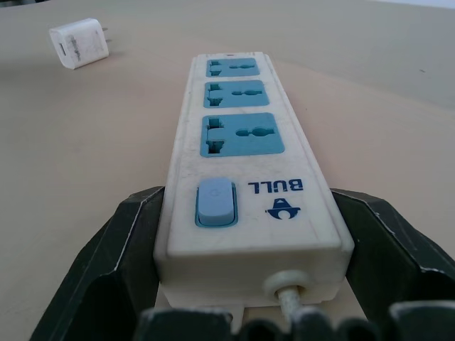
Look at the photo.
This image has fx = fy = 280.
In reality, the white charger at (80, 44) is 52 mm wide.
The camera depth at the white charger at (80, 44) is 289 mm.
